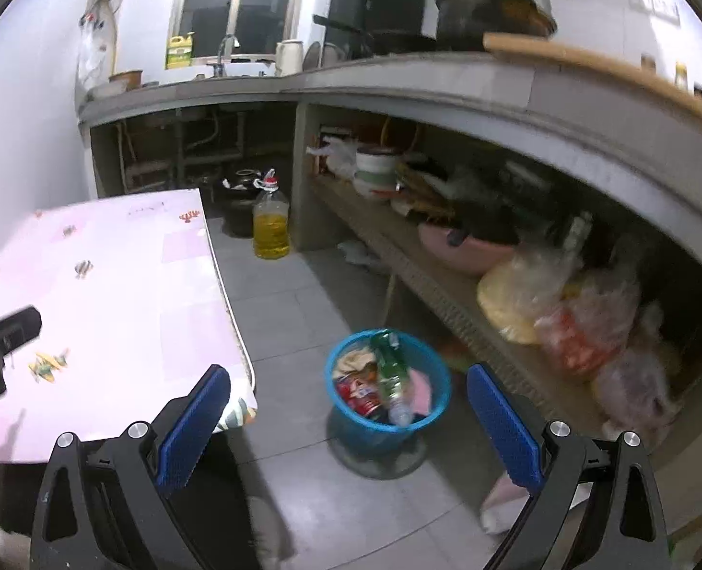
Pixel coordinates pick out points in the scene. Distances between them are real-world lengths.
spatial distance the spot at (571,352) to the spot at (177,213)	28.0 in
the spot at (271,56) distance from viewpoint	53.9 in
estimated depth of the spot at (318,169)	43.0 in
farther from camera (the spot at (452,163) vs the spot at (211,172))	The spot at (211,172)
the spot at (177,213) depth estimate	18.4 in
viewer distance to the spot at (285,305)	39.9 in
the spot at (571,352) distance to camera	13.9 in
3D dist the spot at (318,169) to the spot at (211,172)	29.3 in
